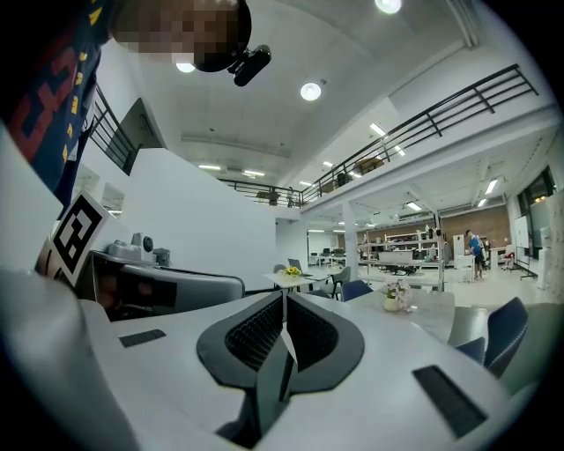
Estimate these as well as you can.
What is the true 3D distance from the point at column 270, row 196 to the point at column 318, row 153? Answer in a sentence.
The 3D distance between the point at column 270, row 196 and the point at column 318, row 153 comes to 242 cm.
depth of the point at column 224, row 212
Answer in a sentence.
Judging by eye, the point at column 224, row 212 is 272 cm from the camera.
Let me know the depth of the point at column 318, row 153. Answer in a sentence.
The camera is separated from the point at column 318, row 153 by 448 cm.
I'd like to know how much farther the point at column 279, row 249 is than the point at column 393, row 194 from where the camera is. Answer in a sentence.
Behind the point at column 393, row 194, at a greater camera distance, sits the point at column 279, row 249, by 267 cm.
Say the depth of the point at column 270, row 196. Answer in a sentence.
The distance between the lens and the point at column 270, row 196 is 493 cm.
